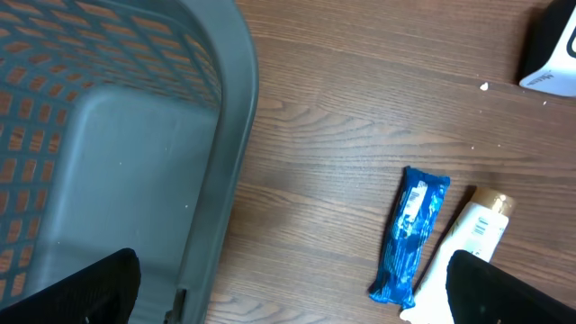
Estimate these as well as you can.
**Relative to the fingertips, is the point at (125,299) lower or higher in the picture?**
Lower.

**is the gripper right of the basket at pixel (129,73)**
Yes.

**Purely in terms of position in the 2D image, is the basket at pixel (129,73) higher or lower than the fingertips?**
Higher.

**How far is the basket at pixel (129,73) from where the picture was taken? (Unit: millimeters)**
330 mm.

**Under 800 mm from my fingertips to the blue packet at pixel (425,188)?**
Yes.

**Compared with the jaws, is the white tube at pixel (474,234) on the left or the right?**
Right.

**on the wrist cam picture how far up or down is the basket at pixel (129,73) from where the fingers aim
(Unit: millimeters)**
18 mm up.

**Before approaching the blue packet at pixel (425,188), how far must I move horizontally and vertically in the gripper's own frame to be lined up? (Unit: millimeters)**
180 mm right, 128 mm down.

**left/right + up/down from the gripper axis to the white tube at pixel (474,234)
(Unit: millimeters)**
239 mm right, 175 mm down.

